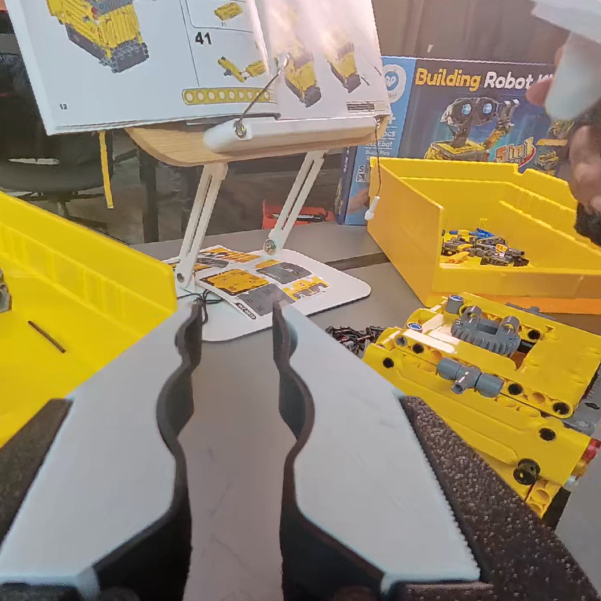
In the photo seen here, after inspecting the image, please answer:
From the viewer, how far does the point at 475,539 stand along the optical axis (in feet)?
0.223

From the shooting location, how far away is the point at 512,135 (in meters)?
0.735

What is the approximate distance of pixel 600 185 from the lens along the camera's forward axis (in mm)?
328

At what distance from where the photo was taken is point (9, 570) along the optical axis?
54 millimetres

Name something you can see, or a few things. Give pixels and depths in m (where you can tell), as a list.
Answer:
- yellow bin [78,376]
- yellow brick model [492,376]: 0.186 m

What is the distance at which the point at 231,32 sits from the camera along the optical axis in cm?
33.3

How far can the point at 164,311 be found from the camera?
0.268 metres

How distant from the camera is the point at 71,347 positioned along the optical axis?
0.344 m

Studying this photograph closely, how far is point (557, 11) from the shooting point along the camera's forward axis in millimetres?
309

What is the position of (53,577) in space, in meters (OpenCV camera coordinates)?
(-0.034, 0.038, 0.054)
